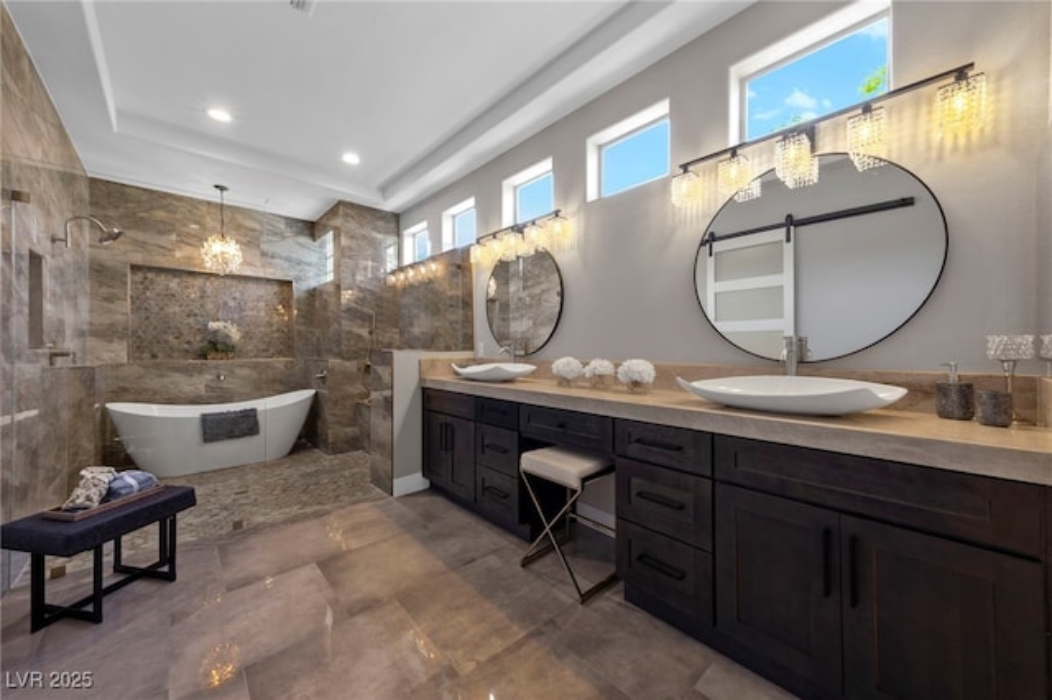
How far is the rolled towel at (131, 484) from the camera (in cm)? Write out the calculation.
Opposite edges: (104, 496), (158, 479)
Real size ≈ 26.8 cm
Size in the image = √((158 - 104)² + (496 - 479)²) = 57 px
Focal length ≈ 390 px
Depth = focal length · real size / size in the image = 390 · 26.8 / 57 = 183.4 cm
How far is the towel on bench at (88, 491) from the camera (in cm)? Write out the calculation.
Opposite edges: (62, 509), (115, 469)
Real size ≈ 29.3 cm
Size in the image = √((115 - 62)² + (509 - 469)²) = 66 px
Depth = focal length · real size / size in the image = 390 · 29.3 / 66 = 173.1 cm
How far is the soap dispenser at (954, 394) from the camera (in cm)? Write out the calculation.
Opposite edges: (953, 361), (954, 420)
Real size ≈ 19.5 cm
Size in the image = √((954 - 953)² + (420 - 361)²) = 59 px
Depth = focal length · real size / size in the image = 390 · 19.5 / 59 = 128.9 cm
